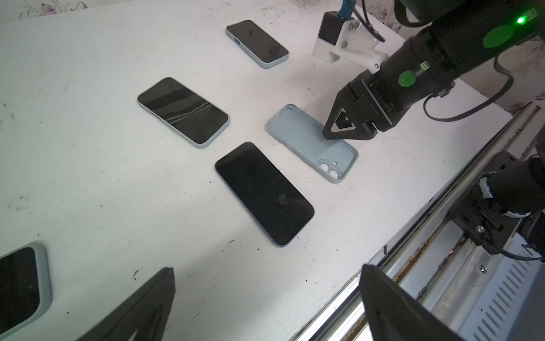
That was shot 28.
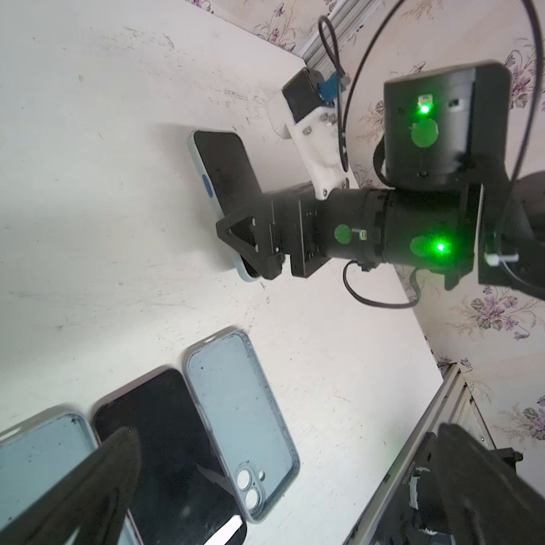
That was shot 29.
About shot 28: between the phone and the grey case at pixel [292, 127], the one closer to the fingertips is the phone.
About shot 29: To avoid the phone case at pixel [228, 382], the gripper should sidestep right.
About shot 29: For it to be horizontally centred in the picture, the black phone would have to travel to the right.
